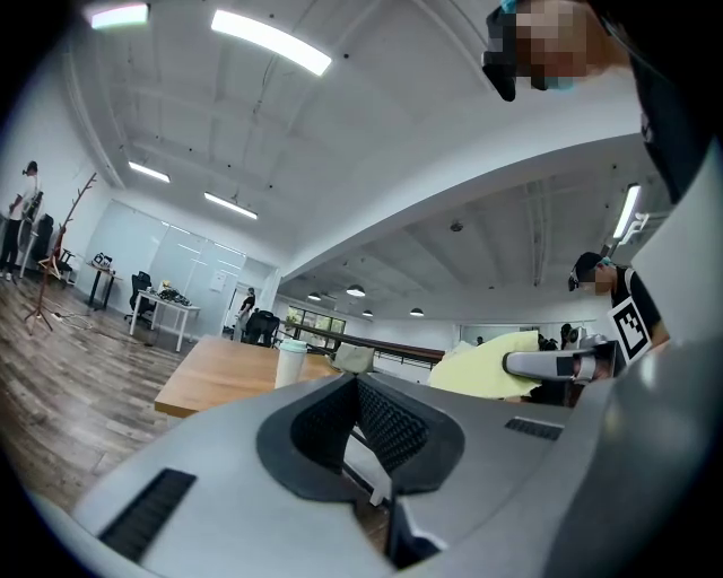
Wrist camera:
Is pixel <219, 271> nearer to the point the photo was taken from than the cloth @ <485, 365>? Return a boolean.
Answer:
false
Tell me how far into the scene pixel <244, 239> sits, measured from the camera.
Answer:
13.0 ft
